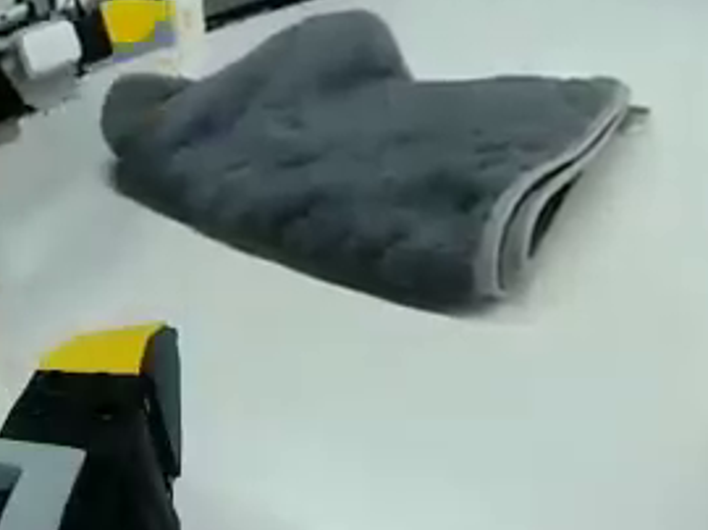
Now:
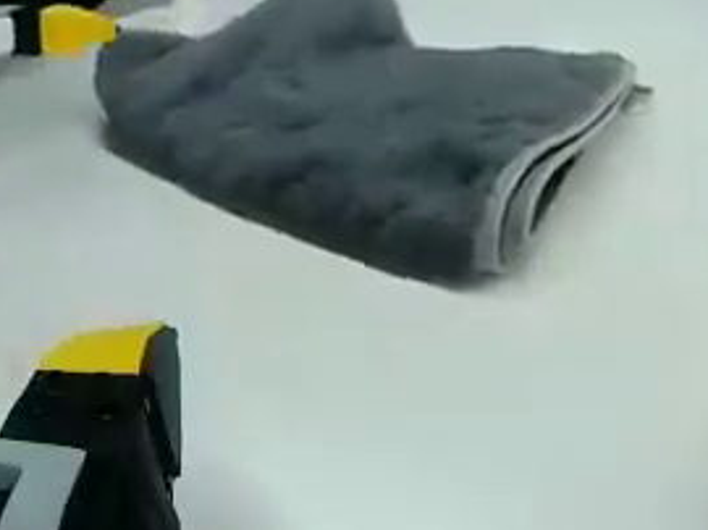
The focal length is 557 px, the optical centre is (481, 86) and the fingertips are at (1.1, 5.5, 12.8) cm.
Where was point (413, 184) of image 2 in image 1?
[411, 214]
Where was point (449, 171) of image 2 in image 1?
[447, 201]
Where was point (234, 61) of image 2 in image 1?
[236, 101]
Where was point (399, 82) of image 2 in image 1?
[398, 115]
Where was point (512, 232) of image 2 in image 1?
[511, 257]
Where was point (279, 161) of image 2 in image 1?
[282, 198]
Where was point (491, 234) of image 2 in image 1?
[490, 260]
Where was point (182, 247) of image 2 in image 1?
[191, 284]
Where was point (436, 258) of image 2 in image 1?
[437, 286]
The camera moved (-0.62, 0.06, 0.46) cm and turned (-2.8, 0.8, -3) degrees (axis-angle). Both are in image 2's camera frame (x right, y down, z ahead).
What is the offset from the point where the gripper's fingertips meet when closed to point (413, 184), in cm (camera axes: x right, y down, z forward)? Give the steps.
Match in image 1: (411, 214)
Lens distortion: small
With the camera's turn undone = (411, 214) rotated by (2.8, -0.8, 3) degrees = (398, 182)
Disparity in x = 398 − 413 = -15 px
Pixels from centre = 398 − 481 = -83 px
Depth = (focal length × move right − pixels from centre × move ahead) / disparity = (557 × (-0.62) − (-83) × 0.46) / (-15) = (-345.34 − (-38.18)) / (-15) = -307.16 / (-15) = 20.5 cm
Right of the camera = (x − centre x) × depth / focal length = (413 − 481) × 20.5 / 557 = -2.5 cm
Down from the camera = (y − centre y) × depth / focal length = (184 − 86) × 20.5 / 557 = 3.6 cm
Offset = (right, down, depth) − fingertips = (-2.5, 3.6, 20.5) − (1.1, 5.5, 12.8) = (-3.6, -1.9, 7.7) cm
Would closing now pinch that exact spot? no
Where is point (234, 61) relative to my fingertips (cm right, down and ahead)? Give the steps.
Match in image 1: (236, 101)
Lens distortion: too large to triangulate
Depth ≈ 30.8 cm
Right of the camera ≈ -14.7 cm
Down from the camera ≈ -1.5 cm
Offset = (right, down, depth) − fingertips = (-14.7, -1.5, 30.8) − (1.1, 5.5, 12.8) = (-15.8, -7.0, 18.0) cm
Would closing now pinch that exact spot? no
